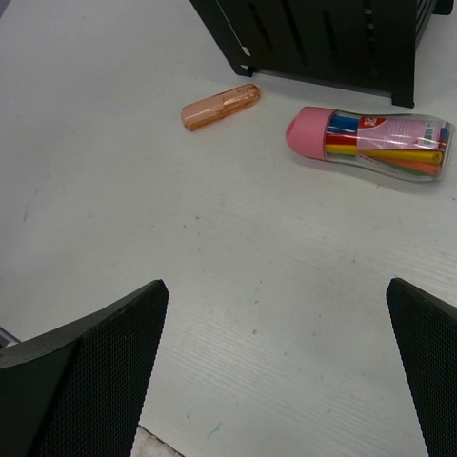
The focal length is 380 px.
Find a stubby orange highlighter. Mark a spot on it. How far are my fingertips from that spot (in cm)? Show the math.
Where the fingertips would meet: pixel (277, 279), depth ~ 14.9 cm
Stubby orange highlighter: pixel (220, 106), depth ~ 37.3 cm
Ahead = object depth - fingertip depth = 37.3 - 14.9 = 22.4 cm
Right of the fingertips ~ -5.9 cm
Down from the fingertips ~ -14.6 cm
Distance = sqrt(ahead**2 + right**2 + down**2) = sqrt(22.4**2 + (-5.9)**2 + (-14.6)**2) = 27.4 cm
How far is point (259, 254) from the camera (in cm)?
33.1
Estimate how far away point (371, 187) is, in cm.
31.6
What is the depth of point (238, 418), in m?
0.30
